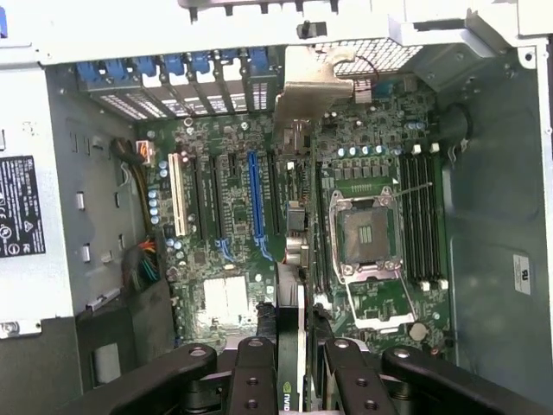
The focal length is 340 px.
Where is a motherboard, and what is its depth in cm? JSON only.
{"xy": [225, 186], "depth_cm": 36.6}
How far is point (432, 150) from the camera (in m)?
0.36
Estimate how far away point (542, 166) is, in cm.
22.8
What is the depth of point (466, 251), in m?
0.34
